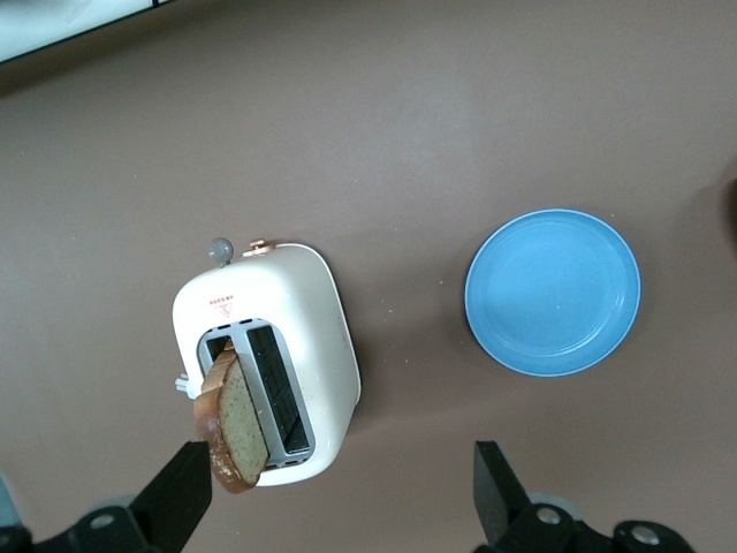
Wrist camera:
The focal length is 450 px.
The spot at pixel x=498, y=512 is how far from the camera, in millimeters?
120 mm
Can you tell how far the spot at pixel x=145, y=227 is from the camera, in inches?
22.5 in
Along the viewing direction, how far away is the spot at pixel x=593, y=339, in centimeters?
53.6 cm
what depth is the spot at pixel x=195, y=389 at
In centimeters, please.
42.8 cm
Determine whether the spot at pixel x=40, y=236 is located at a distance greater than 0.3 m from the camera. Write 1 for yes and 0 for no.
1
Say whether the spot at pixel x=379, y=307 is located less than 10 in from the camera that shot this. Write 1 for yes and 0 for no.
0
